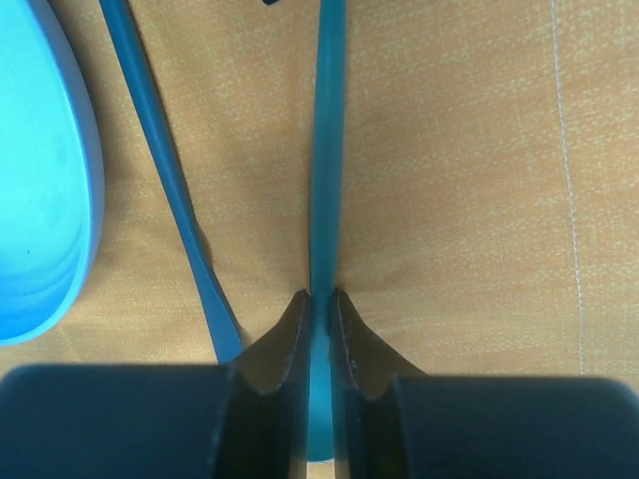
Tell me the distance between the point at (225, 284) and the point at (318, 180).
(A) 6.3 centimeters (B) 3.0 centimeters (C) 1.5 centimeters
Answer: (A)
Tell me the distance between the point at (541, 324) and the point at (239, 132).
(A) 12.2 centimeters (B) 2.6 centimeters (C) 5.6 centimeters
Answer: (A)
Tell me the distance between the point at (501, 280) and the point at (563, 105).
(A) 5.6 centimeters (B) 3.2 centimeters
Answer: (A)
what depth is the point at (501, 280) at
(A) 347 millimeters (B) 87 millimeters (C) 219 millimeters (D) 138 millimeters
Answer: (D)
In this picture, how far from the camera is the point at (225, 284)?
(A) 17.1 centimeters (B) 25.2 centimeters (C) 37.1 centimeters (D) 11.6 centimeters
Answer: (A)
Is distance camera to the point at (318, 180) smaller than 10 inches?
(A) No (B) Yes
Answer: (B)
